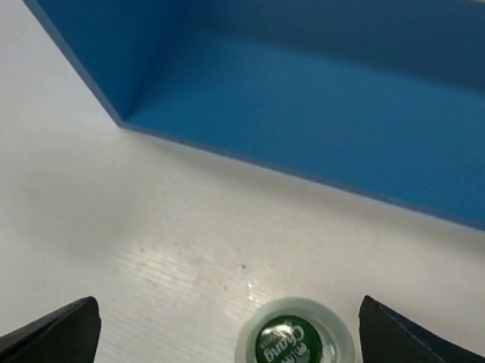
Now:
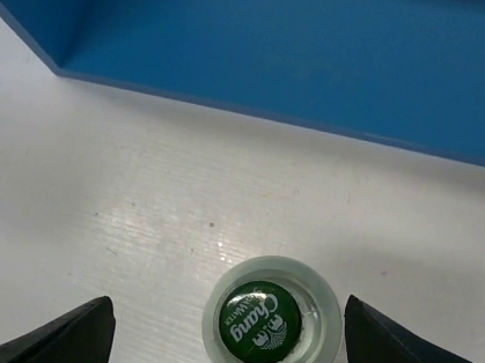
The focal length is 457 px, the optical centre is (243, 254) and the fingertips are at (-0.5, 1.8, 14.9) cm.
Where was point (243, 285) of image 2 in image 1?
[276, 318]
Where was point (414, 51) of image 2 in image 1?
[431, 127]
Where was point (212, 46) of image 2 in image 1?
[256, 112]
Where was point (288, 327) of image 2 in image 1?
[311, 354]
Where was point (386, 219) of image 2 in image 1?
[401, 273]
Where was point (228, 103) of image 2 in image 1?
[267, 162]
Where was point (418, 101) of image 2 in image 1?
[434, 171]
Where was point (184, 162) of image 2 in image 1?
[224, 210]
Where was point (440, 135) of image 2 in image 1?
[453, 203]
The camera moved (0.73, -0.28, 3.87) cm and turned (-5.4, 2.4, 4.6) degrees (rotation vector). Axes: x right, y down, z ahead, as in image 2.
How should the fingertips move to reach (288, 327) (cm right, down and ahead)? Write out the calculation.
In image 1: (311, 354)
Lens distortion: small
Without the rotation = (311, 354) rotated by (5.4, -2.4, -4.6) degrees = (297, 304)
Disparity in y = 304 - 327 = -23 px
Pixels from centre = 304 - 254 = 50 px
Depth = (focal length * move down - pixels from centre * move ahead) / disparity = (457 * (-0.28) - 50 * 3.87) / (-23) = (-127.96 - 193.5) / (-23) = -321.46 / (-23) = 14.0 cm
Right of the camera = (x - centre x) * depth / focal length = (288 - 243) * 14.0 / 457 = 1.4 cm
Down from the camera = (y - centre y) * depth / focal length = (327 - 254) * 14.0 / 457 = 2.2 cm
Offset = (right, down, depth) - fingertips = (1.4, 2.2, 14.0) - (-0.5, 1.8, 14.9) = (1.9, 0.4, -0.9) cm
Would closing now pinch that exact spot? yes
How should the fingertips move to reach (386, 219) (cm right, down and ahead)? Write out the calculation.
In image 1: (401, 273)
Lens distortion: small
Without the rotation = (401, 273) rotated by (5.4, -2.4, -4.6) degrees = (379, 218)
Disparity in x = 379 - 386 = -7 px, too small to triangulate
Depth ≈ 30.9 cm
Right of the camera = (x - centre x) * depth / focal length = (386 - 243) * 30.9 / 457 = 9.7 cm
Down from the camera = (y - centre y) * depth / focal length = (219 - 254) * 30.9 / 457 = -2.4 cm
Offset = (right, down, depth) - fingertips = (9.7, -2.4, 30.9) - (-0.5, 1.8, 14.9) = (10.2, -4.2, 16.0) cm
Would closing now pinch that exact spot? no
